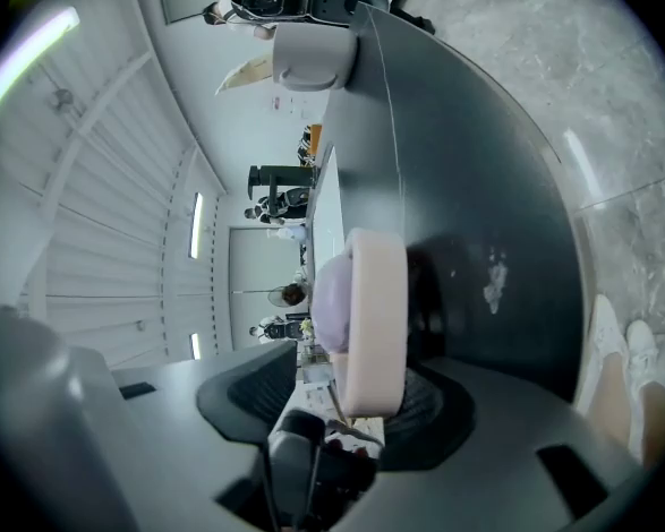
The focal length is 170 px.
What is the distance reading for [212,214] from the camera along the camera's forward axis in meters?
3.82

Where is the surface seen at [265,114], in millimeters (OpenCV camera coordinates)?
(-1163, -2591, 2221)

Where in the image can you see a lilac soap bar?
(331,294)

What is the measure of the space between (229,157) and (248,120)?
1157 millimetres

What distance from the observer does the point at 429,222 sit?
0.273ft

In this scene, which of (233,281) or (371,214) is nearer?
(371,214)

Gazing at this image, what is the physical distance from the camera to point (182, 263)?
2593mm

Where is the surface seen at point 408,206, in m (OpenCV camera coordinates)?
(0.048, -0.038, 0.100)

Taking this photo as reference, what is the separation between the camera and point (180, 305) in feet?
8.01

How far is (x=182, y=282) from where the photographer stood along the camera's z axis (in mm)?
2579

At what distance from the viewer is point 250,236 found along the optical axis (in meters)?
4.07

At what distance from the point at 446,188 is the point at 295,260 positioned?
14.039 ft

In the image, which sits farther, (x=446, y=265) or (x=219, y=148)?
(x=219, y=148)

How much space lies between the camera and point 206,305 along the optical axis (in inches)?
135.50

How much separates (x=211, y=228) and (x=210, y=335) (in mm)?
2660

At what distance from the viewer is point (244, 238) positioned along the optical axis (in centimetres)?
401.8

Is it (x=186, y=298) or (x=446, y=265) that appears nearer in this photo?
(x=446, y=265)

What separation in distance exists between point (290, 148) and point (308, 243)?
136.06 inches
